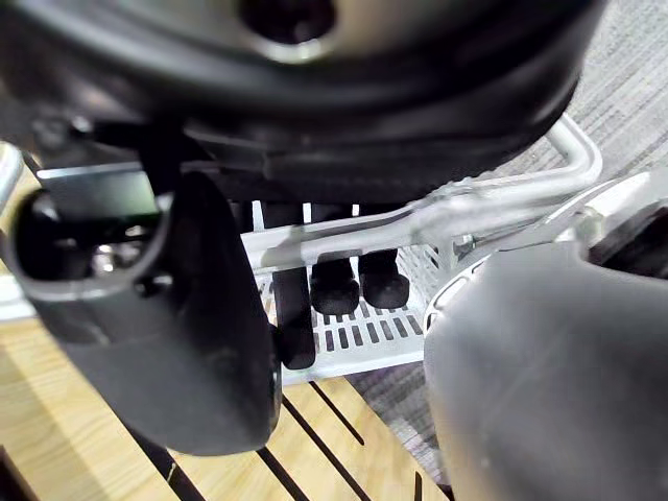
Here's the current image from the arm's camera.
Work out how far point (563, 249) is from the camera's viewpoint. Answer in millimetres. I'd estimate 73 mm.
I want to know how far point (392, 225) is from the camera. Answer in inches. Roughly 3.7 in from the viewpoint.
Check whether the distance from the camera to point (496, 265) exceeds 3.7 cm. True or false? true
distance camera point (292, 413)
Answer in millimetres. I'd estimate 368 mm.
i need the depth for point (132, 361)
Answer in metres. Maybe 0.053 m.
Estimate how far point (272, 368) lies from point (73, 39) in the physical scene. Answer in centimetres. ~7.6 cm
